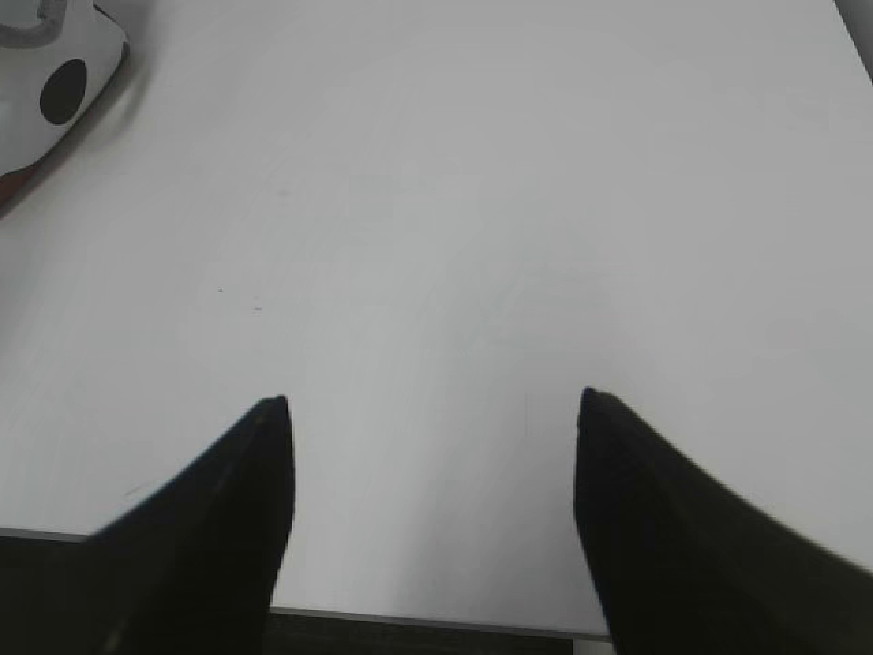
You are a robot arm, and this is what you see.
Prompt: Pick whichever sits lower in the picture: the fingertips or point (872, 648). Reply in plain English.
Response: In the picture, point (872, 648) appears lower than the fingertips.

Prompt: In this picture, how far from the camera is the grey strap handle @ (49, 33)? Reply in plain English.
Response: Depth: 41.7 cm.

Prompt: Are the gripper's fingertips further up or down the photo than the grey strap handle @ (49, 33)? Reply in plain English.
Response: In the photo, the gripper's fingertips appear further down.

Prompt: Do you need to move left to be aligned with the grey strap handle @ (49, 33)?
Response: yes

